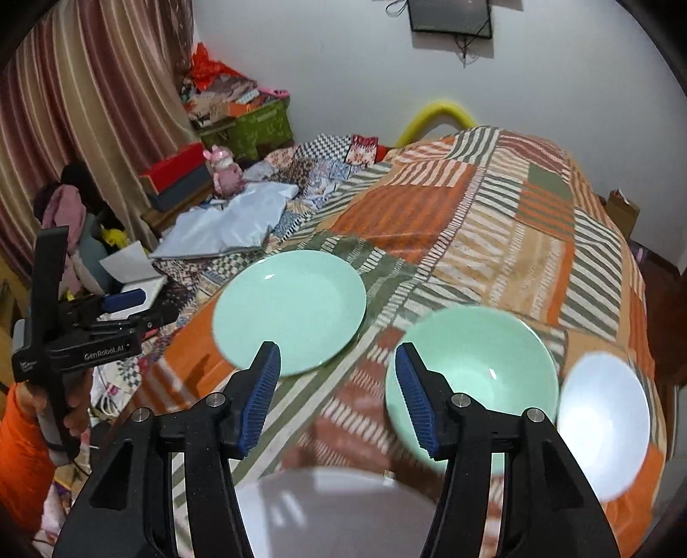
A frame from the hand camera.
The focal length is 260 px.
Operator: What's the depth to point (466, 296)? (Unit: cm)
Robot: The camera is 29.4 centimeters from point (466, 296).
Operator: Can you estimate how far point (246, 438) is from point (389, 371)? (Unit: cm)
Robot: Close to 14.1 centimeters.
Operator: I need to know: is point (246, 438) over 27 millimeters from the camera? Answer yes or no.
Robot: Yes.
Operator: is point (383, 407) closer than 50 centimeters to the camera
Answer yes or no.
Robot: Yes.
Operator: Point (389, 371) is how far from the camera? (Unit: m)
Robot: 0.189 meters, roughly.
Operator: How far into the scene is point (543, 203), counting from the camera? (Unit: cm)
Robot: Its depth is about 35.2 centimeters.
